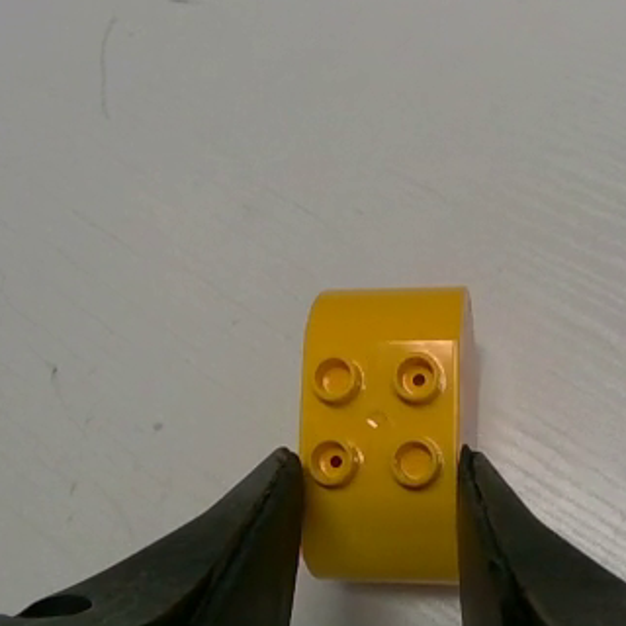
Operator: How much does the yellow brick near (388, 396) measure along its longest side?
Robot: Around 5.8 cm.
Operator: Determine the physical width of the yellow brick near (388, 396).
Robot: Around 3.1 cm.
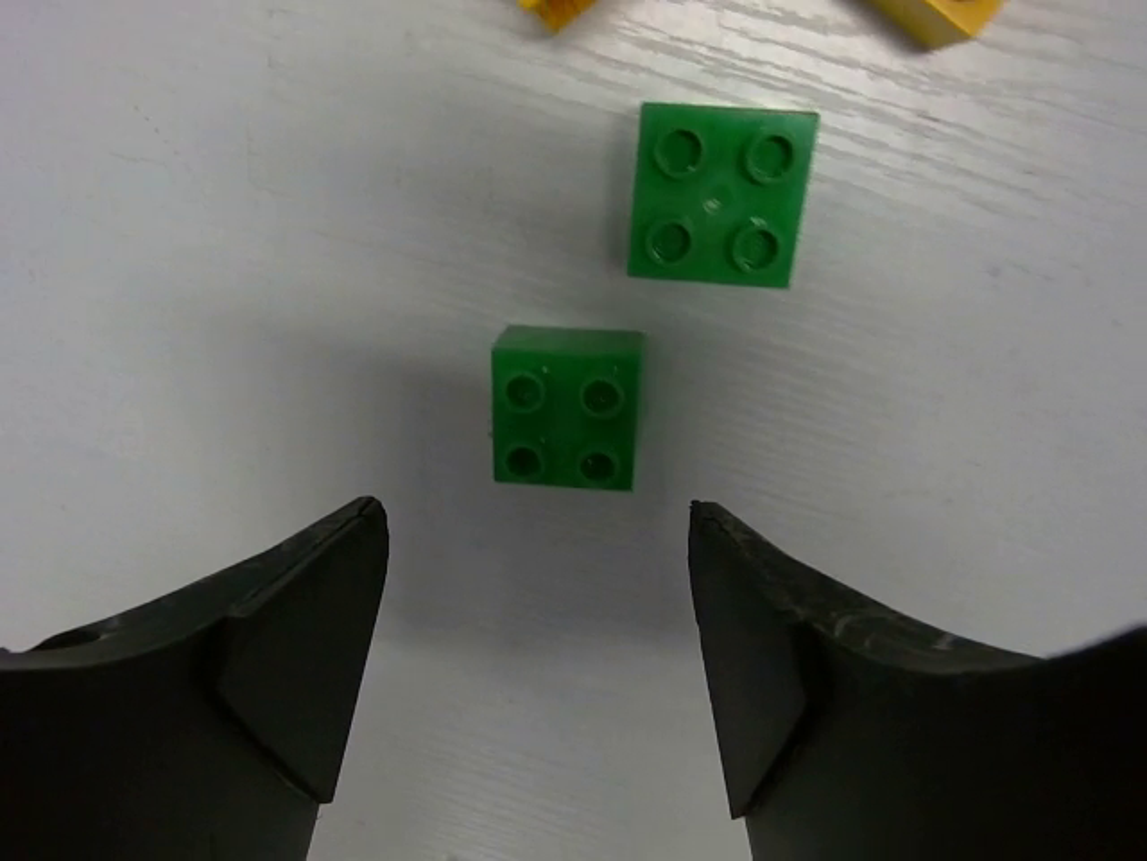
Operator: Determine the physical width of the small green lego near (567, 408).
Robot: Around 3.1 cm.
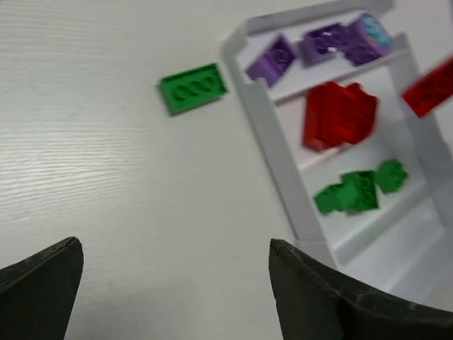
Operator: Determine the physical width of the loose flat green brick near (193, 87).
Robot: Around 3.5 cm.
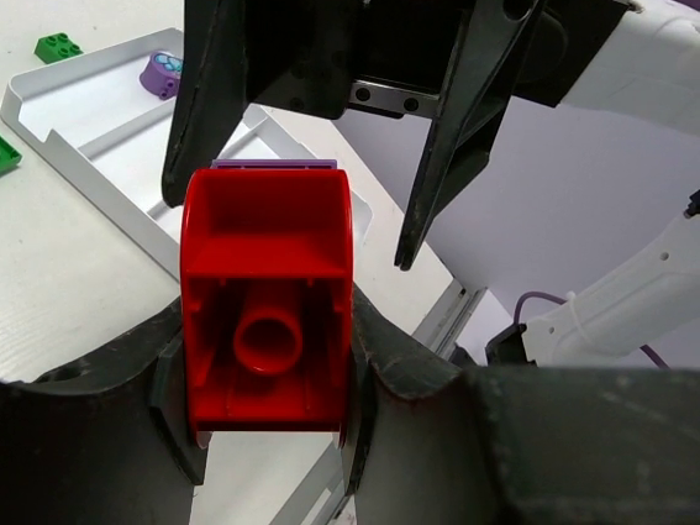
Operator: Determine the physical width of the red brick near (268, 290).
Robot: Around 3.3 cm.
